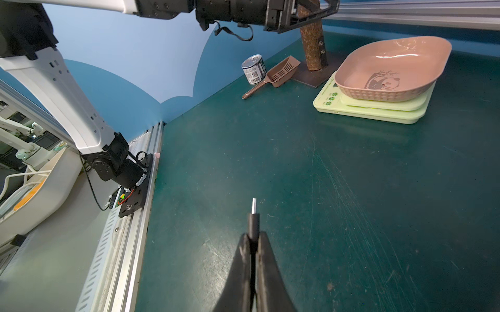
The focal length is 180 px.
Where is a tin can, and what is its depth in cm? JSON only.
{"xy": [254, 69], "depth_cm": 58.3}
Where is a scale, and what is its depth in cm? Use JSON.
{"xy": [373, 111], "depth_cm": 30.4}
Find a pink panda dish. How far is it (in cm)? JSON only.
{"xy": [392, 67], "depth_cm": 33.0}
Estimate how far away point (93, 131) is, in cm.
37.9
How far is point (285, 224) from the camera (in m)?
0.269
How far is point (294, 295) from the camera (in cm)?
21.1
